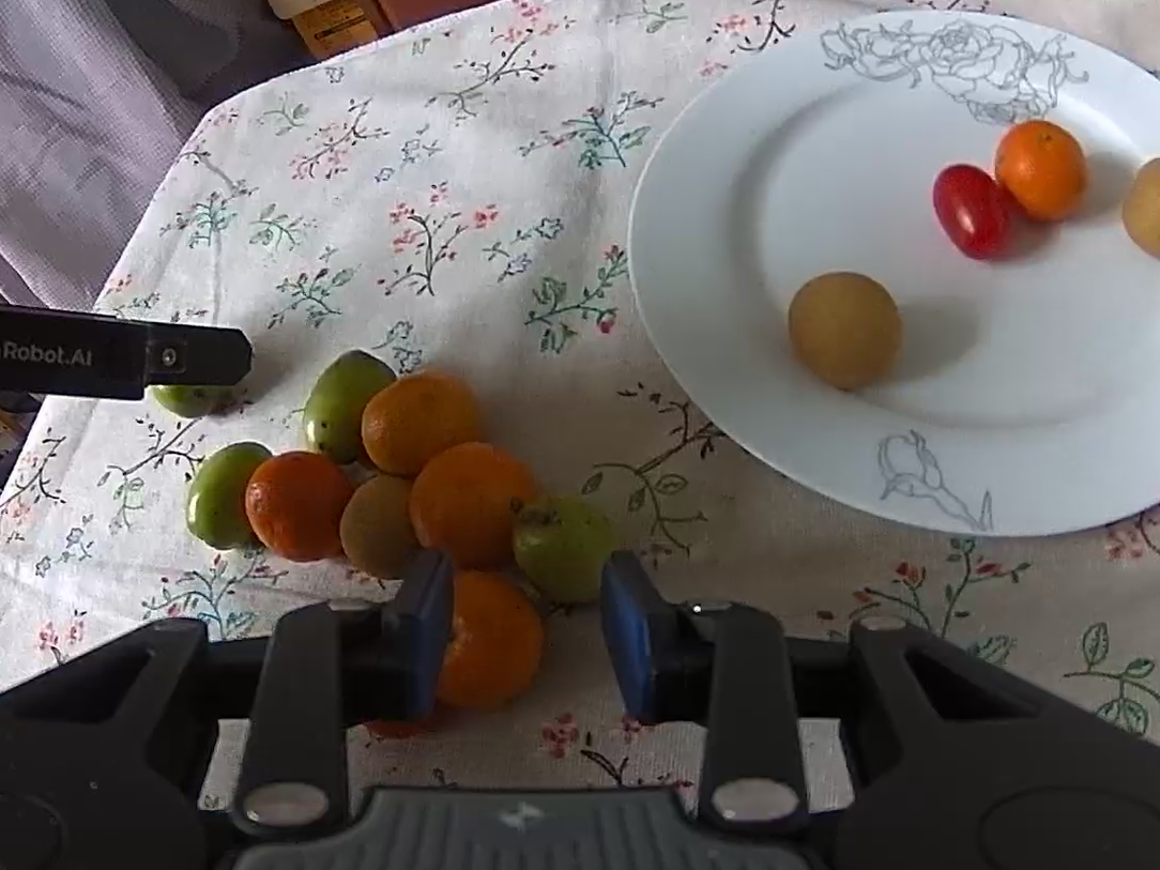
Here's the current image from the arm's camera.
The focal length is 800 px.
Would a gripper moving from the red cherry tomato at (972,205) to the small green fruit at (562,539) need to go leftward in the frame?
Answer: Yes
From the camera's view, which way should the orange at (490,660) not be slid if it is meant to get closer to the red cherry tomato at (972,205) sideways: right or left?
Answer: Left
